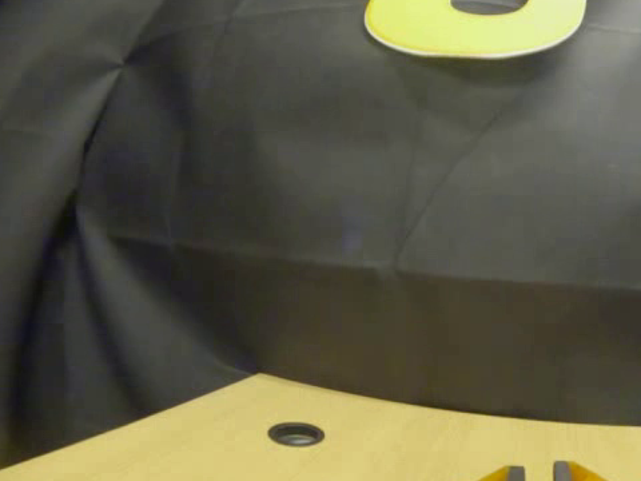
How much distance separates the camera from the spot at (330, 111) in millimeters? Digits only.
547
Tell me by how much the spot at (473, 165) is farther from the camera than the spot at (190, 433). [millimeters] Digits only.
100
The spot at (369, 34) and the spot at (379, 123): distance in millimeters? Digits only.
164
